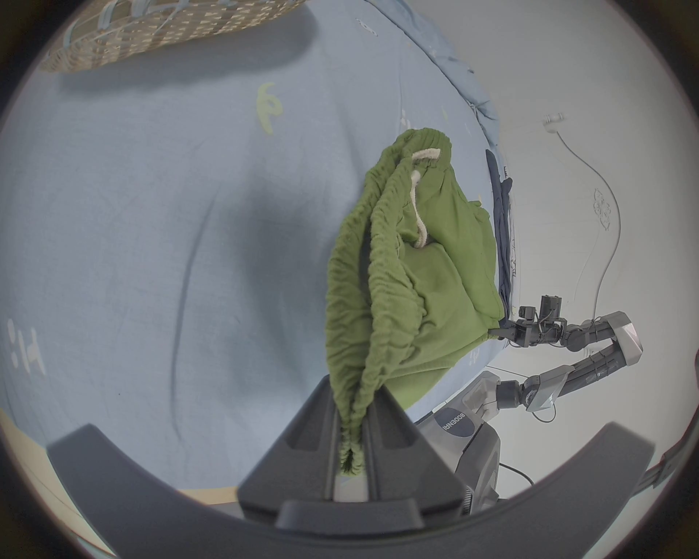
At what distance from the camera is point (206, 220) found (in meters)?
0.085

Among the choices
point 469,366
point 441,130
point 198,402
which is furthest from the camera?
point 469,366

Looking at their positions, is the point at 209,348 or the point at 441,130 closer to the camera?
the point at 209,348

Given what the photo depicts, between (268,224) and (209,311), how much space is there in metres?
0.061

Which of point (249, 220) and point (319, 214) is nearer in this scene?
point (249, 220)

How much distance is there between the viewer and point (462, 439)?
0.697ft

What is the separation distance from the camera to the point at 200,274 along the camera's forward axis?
0.084m

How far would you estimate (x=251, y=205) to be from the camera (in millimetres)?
101

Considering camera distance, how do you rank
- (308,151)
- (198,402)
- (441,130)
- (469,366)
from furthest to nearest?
1. (469,366)
2. (441,130)
3. (308,151)
4. (198,402)

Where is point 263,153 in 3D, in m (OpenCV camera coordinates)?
(-0.057, -0.082, 0.102)

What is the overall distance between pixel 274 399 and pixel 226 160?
0.153 meters

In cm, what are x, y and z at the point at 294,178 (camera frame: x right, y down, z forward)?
(-3.8, -6.9, 11.7)

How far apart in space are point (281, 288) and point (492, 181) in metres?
0.794

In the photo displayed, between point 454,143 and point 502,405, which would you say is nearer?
point 454,143

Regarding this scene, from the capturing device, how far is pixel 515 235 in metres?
0.805

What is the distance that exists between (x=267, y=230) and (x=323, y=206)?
0.150ft

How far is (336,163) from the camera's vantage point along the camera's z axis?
13.7 cm

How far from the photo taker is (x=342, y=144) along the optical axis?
14.1 centimetres

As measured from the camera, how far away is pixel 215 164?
8.5 cm

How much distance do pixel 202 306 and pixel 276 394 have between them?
0.237 feet

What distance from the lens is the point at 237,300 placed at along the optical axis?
0.316ft

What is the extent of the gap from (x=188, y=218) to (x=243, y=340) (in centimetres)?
7.5

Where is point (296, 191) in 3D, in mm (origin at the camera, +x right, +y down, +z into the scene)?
(-37, -60, 118)
